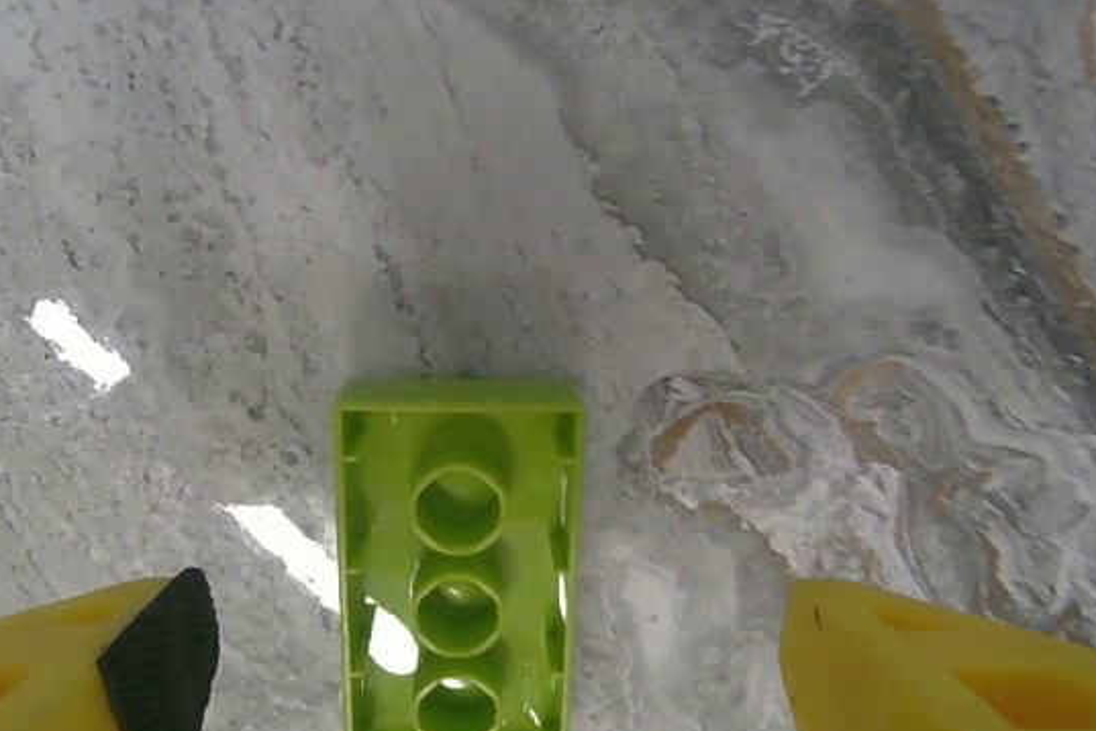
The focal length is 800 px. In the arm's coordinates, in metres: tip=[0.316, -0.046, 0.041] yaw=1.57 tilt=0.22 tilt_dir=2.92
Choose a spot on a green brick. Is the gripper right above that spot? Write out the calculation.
Green brick: pixel (458, 468)
Spot straight below the gripper: (484, 551)
Offset right in the image ≈ -0.003 m
Offset up in the image ≈ 0.013 m
Image right, in the arm's axes = (cos(yaw), sin(yaw)) = (cos(1.57), sin(1.57)) = (0.001, 1.000)
Image up, in the arm's axes = (-sin(yaw), cos(yaw)) = (-1.000, 0.001)
Move = offset right * image right + offset up * image up = -0.003 * (0.001, 1.000) + 0.013 * (-1.000, 0.001) = (-0.013, -0.003) m
Goal = tip + move = (0.316, -0.046) + (-0.013, -0.003) = (0.303, -0.049) m
Length of the move = sqrt((-0.013)^2 + (-0.003)^2) = 0.013 m
Lined up (within 0.02 m)? 0.013 < 0.02, so yes
